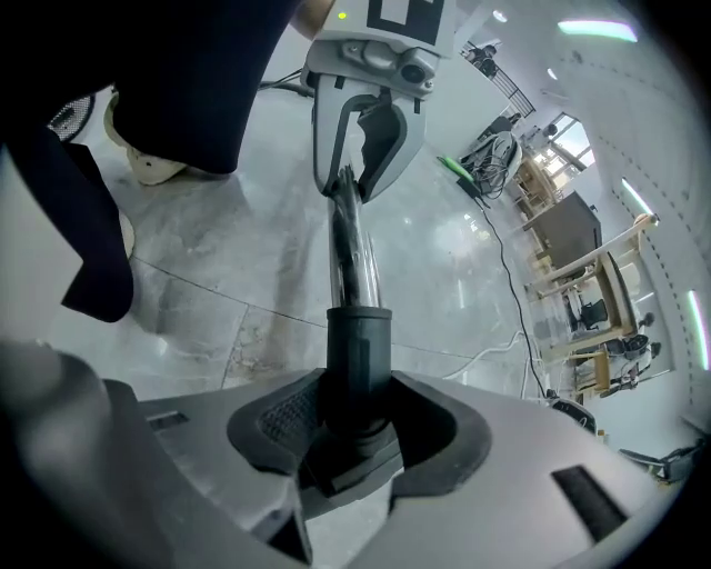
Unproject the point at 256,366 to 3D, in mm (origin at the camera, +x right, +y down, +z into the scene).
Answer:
(-99, 80, 141)

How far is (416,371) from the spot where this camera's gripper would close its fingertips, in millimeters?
148

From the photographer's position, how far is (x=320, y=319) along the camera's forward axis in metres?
0.186

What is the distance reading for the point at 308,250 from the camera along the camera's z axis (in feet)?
0.695

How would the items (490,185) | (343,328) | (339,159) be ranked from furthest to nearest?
(490,185)
(339,159)
(343,328)

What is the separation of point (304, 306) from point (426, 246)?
26.3 centimetres

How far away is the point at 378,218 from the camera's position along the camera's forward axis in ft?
0.961

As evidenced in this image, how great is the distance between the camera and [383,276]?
246mm

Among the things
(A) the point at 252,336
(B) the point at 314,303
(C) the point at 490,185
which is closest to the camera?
(A) the point at 252,336

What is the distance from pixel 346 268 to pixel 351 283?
0.012 m

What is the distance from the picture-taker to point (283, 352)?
157 mm

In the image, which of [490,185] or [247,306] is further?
[490,185]

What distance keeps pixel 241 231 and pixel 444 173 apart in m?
0.841

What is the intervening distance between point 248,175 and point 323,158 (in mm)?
198

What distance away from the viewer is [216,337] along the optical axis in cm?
13.4

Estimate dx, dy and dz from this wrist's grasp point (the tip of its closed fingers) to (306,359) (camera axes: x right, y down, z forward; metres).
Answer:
(-0.046, 0.025, 0.056)

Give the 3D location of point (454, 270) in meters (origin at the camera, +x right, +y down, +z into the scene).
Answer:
(0.213, -0.031, 0.335)

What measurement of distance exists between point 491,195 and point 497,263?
77.5cm

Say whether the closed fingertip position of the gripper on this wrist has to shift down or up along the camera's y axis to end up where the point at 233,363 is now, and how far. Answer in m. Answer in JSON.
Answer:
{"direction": "down", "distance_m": 0.024}

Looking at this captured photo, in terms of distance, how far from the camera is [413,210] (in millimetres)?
359

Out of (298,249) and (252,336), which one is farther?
(298,249)

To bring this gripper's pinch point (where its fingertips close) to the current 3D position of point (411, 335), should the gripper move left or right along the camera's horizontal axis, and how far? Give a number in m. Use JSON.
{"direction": "right", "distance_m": 0.084}

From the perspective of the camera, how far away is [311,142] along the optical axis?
31.6 cm

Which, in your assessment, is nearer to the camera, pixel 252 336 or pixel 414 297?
pixel 252 336

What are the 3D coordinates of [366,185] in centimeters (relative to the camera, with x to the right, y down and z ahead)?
(0.8, -9.2, 14.1)

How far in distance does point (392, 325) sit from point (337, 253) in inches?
5.86

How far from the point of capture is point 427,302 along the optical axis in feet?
0.862
